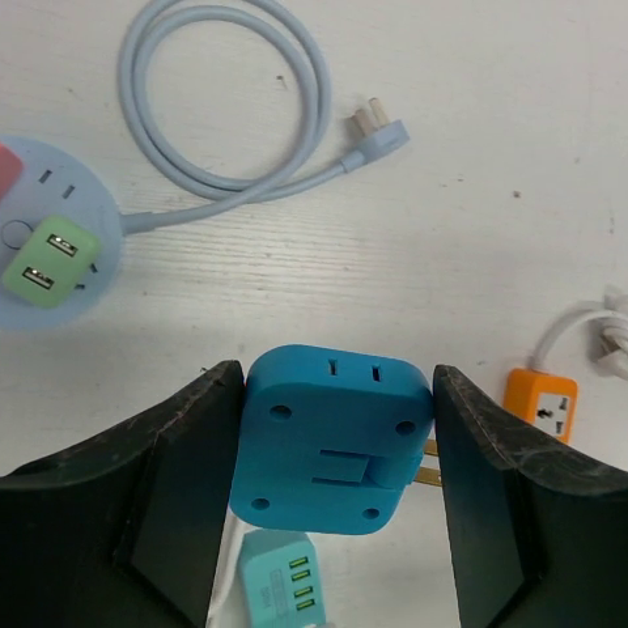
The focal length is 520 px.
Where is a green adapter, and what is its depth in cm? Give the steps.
Position in the image: (54, 259)
Opposite edges: (25, 299), (79, 226)
Size in the image = √((79 − 25)² + (299 − 226)²) = 91 px
True size ≈ 4.0 cm
Depth = focal length × true size / size in the image = 520 × 4.0 / 91 = 22.9 cm
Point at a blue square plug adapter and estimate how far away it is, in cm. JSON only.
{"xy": [329, 438], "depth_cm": 14.5}
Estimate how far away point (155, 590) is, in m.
0.082
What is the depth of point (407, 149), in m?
0.379
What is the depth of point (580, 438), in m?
0.472
